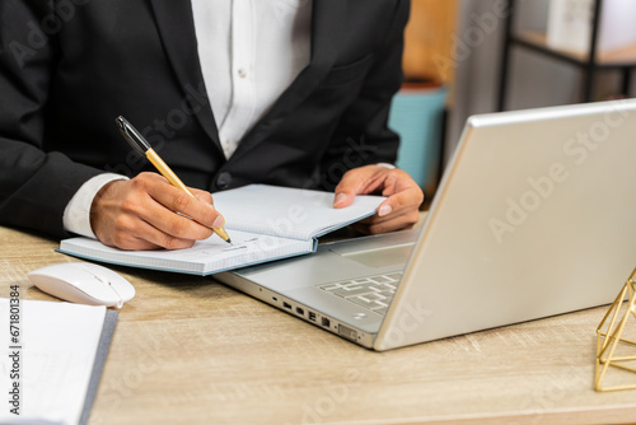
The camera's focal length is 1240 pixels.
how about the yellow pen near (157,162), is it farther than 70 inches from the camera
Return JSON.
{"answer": false}

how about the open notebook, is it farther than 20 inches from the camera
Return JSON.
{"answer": true}

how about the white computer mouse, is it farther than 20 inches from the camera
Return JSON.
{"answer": true}

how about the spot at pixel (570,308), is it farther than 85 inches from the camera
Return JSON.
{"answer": false}

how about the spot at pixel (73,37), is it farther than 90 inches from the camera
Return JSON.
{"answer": false}

